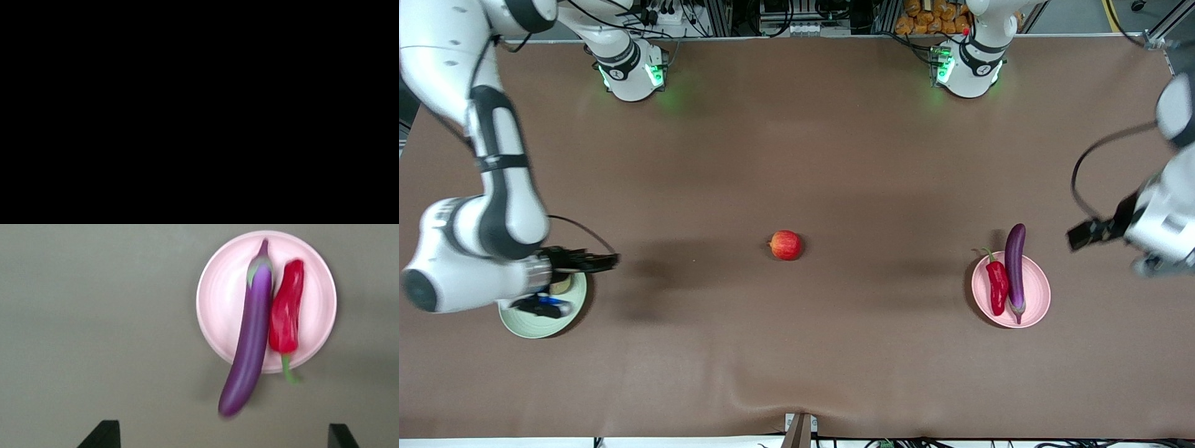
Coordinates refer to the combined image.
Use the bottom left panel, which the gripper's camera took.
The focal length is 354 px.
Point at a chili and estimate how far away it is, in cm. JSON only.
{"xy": [286, 311], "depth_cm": 47.8}
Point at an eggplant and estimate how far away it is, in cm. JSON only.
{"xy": [251, 334], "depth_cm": 47.1}
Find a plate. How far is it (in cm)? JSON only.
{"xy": [222, 293], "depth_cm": 52.0}
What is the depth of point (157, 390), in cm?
55.9
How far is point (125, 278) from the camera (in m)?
0.54
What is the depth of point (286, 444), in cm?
54.5
